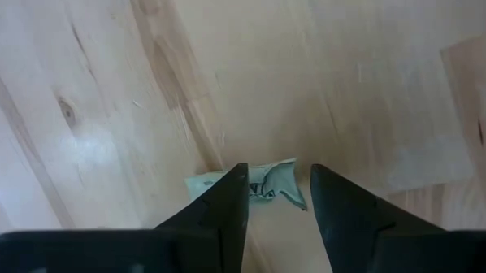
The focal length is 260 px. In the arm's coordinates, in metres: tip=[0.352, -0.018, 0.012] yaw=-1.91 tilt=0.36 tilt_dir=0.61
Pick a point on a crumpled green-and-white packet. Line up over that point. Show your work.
Crumpled green-and-white packet: at (262, 185)
Where the gripper would land: (283, 171)
Offset right in the image ≈ -0.009 m
Offset up in the image ≈ -0.007 m
Image right, in the arm's axes = (cos(yaw), sin(yaw)) = (cos(-1.91), sin(-1.91)) = (-0.333, -0.943)
Image up, in the arm's axes = (-sin(yaw), cos(yaw)) = (0.943, -0.333)
Move = offset right · image right + offset up · image up = -0.009 · (-0.333, -0.943) + (-0.007) · (0.943, -0.333) = (-0.004, 0.011) m
Goal = tip + move = (0.352, -0.018) + (-0.004, 0.011) = (0.348, -0.007) m
Distance to move = √((-0.004)² + 0.011²) = 0.012 m
Lined up before moving (within 0.02 m)? 0.012 < 0.02, so yes
